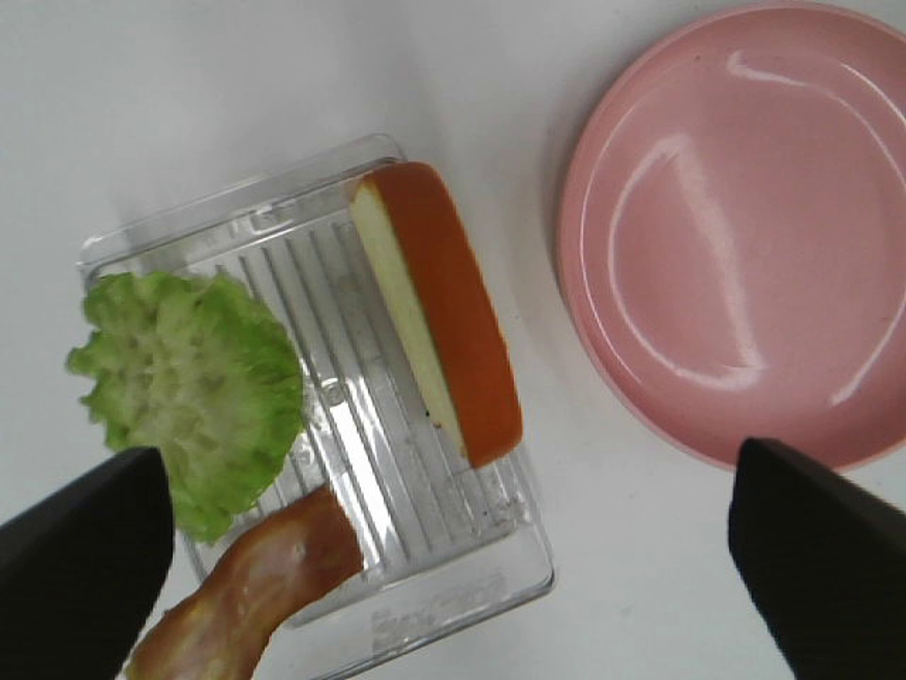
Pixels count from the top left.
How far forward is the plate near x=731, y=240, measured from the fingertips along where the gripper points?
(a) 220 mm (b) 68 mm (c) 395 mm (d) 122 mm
a
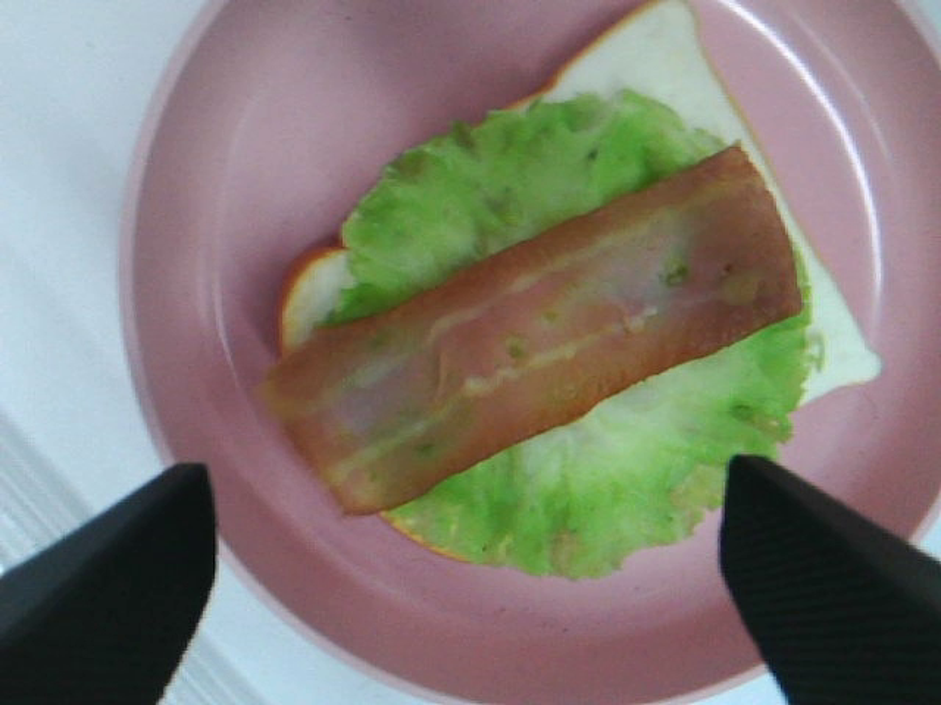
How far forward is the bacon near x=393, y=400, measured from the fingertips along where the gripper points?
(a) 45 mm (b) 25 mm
a
